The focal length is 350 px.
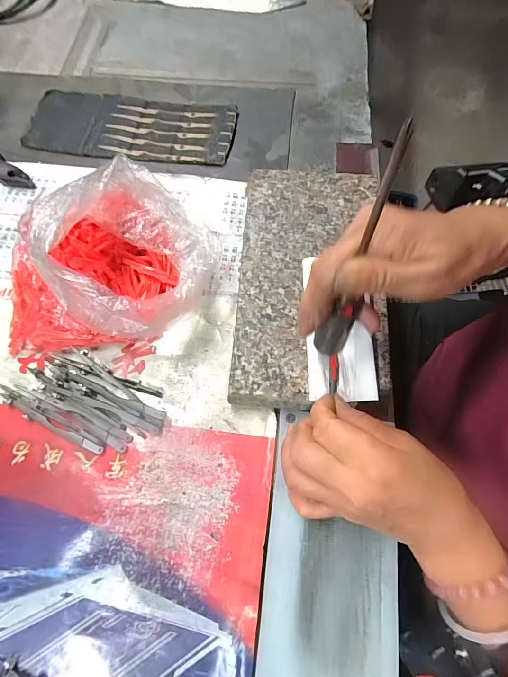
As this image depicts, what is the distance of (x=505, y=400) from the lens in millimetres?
254

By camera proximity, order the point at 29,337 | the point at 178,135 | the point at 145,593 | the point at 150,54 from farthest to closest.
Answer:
1. the point at 150,54
2. the point at 178,135
3. the point at 29,337
4. the point at 145,593

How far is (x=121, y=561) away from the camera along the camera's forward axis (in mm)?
262

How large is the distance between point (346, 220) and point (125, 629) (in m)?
0.380

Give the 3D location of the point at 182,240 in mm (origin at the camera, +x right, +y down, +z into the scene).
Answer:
(-67, -92, 333)

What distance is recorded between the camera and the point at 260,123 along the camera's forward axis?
0.429 meters

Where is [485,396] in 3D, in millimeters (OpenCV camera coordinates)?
(182, 45, 276)

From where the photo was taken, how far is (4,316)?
1.106 feet

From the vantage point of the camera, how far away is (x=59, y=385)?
0.302 meters

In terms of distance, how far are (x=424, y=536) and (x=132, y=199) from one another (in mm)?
357

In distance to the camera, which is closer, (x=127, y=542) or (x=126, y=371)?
(x=127, y=542)

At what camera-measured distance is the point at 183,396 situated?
12.08 inches

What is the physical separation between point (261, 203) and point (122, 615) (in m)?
0.362

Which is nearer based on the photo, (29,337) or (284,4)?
(29,337)

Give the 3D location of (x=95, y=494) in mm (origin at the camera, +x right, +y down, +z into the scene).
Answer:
(-125, 124, 279)

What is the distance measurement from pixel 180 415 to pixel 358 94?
1.463ft

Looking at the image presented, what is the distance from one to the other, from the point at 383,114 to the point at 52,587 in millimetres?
1772

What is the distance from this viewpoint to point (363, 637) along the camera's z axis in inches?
9.41

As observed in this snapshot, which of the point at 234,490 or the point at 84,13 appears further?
the point at 84,13

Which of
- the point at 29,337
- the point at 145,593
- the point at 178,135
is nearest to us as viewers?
the point at 145,593

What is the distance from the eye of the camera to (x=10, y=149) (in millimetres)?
418

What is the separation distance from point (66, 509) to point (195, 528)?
0.335 feet

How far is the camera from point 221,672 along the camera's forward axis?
23.6cm
